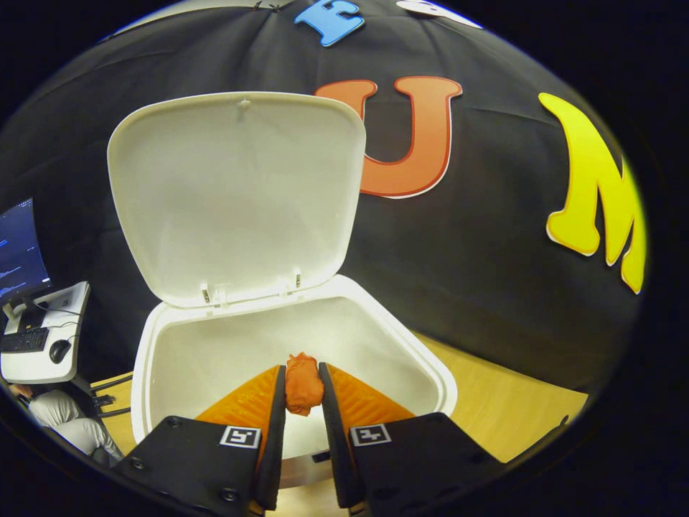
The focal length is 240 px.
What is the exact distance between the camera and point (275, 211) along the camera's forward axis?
0.174m

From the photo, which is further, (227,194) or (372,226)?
(372,226)

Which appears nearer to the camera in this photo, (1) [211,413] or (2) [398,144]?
(1) [211,413]

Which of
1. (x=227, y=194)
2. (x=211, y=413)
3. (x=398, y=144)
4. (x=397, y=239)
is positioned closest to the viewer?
(x=211, y=413)

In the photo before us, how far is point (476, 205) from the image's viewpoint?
31.1 cm

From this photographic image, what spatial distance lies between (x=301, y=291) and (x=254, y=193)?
121 mm

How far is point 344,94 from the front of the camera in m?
0.359

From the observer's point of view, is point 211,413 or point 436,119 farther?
point 436,119

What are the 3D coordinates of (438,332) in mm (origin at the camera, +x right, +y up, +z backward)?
(212, -178, -451)

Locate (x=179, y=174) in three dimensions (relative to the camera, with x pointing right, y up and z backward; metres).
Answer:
(-0.111, 0.069, -0.119)

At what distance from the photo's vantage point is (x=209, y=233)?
156 mm

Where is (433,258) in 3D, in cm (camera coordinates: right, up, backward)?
(16.1, 0.2, -39.0)

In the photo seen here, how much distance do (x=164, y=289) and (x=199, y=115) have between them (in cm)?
16.8

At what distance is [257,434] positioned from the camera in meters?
0.061

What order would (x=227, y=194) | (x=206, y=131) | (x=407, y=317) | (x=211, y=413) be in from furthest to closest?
(x=407, y=317)
(x=227, y=194)
(x=206, y=131)
(x=211, y=413)

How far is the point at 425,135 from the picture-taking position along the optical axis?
0.316 m

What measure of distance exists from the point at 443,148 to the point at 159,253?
1.340 ft

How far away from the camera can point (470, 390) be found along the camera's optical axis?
352mm

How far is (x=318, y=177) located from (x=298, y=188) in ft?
0.063

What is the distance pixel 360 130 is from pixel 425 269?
31.2cm

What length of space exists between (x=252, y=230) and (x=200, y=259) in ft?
0.174

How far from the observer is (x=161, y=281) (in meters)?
0.151

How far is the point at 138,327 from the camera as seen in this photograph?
0.627 m
